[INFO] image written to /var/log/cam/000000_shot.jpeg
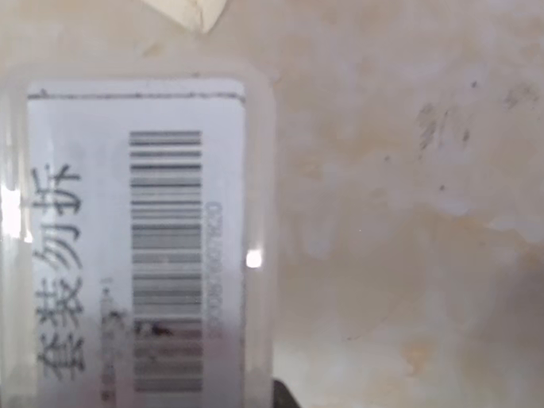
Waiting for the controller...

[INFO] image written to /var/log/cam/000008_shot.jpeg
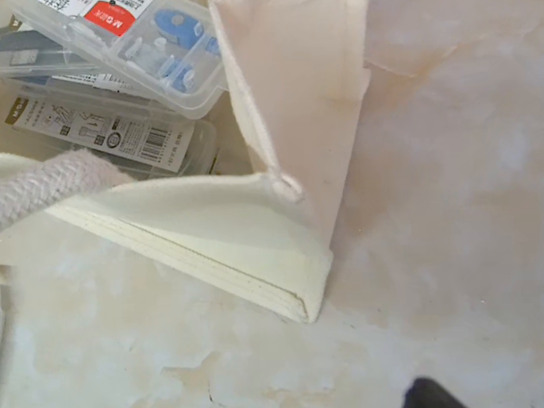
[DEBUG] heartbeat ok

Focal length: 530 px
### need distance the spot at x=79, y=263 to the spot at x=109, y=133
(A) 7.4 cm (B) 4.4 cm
(A)

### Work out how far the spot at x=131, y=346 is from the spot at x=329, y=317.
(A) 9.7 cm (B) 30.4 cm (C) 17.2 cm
(A)

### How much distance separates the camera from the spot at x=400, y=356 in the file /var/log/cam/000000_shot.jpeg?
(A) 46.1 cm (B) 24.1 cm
(B)

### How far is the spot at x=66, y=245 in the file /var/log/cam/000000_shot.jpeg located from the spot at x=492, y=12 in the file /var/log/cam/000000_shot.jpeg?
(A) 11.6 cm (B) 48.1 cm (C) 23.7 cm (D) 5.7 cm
(C)

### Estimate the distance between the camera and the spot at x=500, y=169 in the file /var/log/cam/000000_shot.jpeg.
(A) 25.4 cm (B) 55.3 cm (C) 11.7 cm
(A)

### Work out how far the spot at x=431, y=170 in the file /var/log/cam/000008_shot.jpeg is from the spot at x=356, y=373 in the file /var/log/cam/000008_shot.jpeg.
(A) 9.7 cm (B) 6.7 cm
(A)

